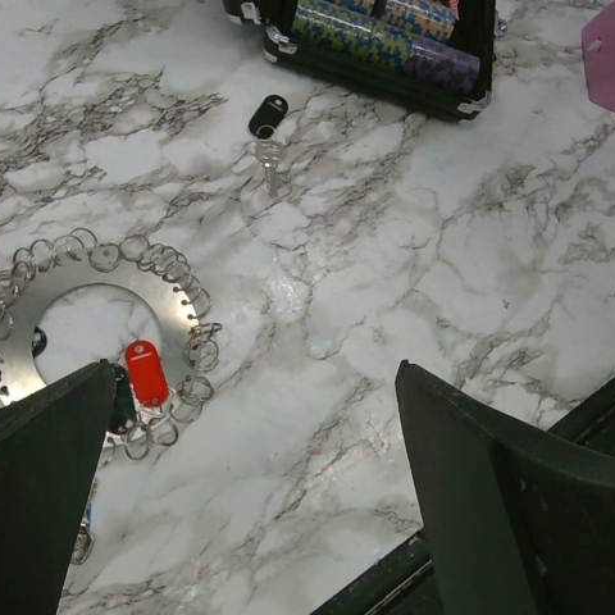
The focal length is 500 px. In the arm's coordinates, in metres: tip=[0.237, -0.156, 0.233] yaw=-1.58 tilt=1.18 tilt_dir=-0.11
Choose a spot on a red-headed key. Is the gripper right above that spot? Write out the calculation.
Red-headed key: pixel (147, 377)
Spot straight below the gripper: (190, 428)
Gap right in the picture ≈ -0.031 m
Gap up in the picture ≈ 0.034 m
Picture right, in the arm's axes = (cos(yaw), sin(yaw)) = (cos(-1.58), sin(-1.58)) = (-0.009, -1.000)
Picture up, in the arm's axes = (-sin(yaw), cos(yaw)) = (1.000, -0.009)
Move = gap right × picture right + gap up × picture up = -0.031 × (-0.009, -1.000) + 0.034 × (1.000, -0.009) = (0.034, 0.031) m
Goal = tip + move = (0.237, -0.156) + (0.034, 0.031) = (0.271, -0.125) m
Distance to move = √(0.034² + 0.031²) = 0.046 m
Lined up (within 0.02 m)? 0.046 ≥ 0.02, so no
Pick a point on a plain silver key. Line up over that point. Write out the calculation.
Plain silver key: pixel (267, 147)
Spot straight below the gripper: (190, 428)
Gap right in the picture ≈ 0.051 m
Gap up in the picture ≈ 0.230 m
Picture right, in the arm's axes = (cos(yaw), sin(yaw)) = (cos(-1.58), sin(-1.58)) = (-0.009, -1.000)
Picture up, in the arm's axes = (-sin(yaw), cos(yaw)) = (1.000, -0.009)
Move = gap right × picture right + gap up × picture up = 0.051 × (-0.009, -1.000) + 0.230 × (1.000, -0.009) = (0.230, -0.053) m
Goal = tip + move = (0.237, -0.156) + (0.230, -0.053) = (0.467, -0.209) m
Distance to move = √(0.230² + (-0.053)²) = 0.236 m
Already lined up (within 0.02 m)? 0.236 ≥ 0.02, so no
